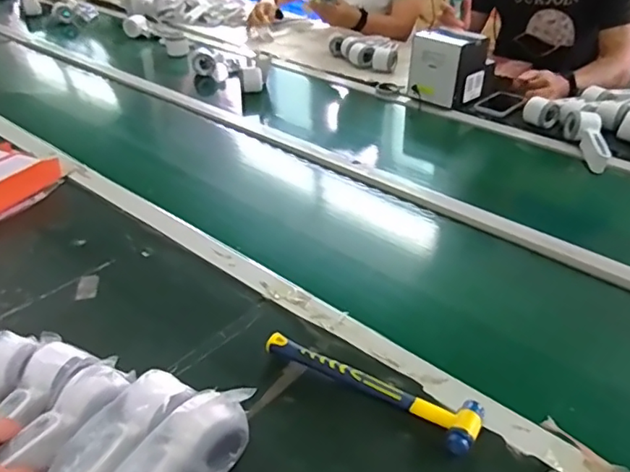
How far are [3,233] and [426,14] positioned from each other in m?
1.406

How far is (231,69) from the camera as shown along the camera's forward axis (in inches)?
55.98

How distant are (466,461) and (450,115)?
2.917ft

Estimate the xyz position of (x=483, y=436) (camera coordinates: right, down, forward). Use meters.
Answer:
(0.165, 0.197, 0.536)

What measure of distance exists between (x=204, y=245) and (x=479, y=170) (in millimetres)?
1050

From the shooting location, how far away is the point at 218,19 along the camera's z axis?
1.796 metres

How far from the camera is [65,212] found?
36.02 inches

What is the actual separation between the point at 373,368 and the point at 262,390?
0.413 feet

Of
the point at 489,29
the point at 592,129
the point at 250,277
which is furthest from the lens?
the point at 489,29

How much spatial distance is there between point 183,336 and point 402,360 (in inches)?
10.32

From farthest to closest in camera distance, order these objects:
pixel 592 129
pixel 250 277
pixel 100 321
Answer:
pixel 592 129
pixel 250 277
pixel 100 321

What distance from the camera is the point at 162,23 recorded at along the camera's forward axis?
1815 mm

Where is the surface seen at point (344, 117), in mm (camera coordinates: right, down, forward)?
(111, -439, 2056)

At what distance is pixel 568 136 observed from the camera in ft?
3.579

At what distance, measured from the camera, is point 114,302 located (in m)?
0.723

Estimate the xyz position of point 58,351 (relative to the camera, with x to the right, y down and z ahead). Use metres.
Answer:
(-0.266, 0.120, 0.582)

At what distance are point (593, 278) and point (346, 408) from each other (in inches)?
16.41

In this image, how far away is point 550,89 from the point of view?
46.93 inches

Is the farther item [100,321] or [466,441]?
[100,321]

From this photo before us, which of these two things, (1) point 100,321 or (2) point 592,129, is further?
(2) point 592,129

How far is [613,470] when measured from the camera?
50.6 centimetres

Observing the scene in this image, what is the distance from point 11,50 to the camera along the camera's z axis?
1.795 metres

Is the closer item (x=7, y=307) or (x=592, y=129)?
(x=7, y=307)
